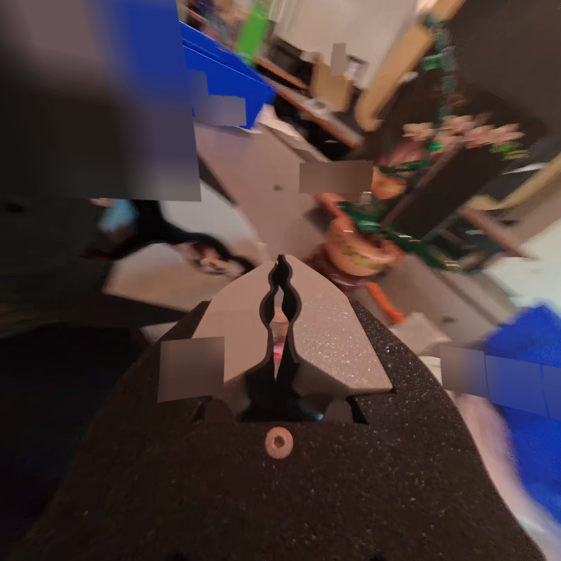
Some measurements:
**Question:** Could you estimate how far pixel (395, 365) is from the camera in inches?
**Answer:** 2.7

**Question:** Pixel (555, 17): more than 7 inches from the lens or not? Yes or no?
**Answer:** Yes

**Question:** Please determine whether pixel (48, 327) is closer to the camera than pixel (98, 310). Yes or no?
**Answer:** No

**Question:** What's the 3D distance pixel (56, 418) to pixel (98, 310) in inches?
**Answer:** 8.0

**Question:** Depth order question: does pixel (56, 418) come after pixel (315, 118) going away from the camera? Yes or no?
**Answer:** No

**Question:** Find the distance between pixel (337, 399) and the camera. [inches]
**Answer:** 2.5

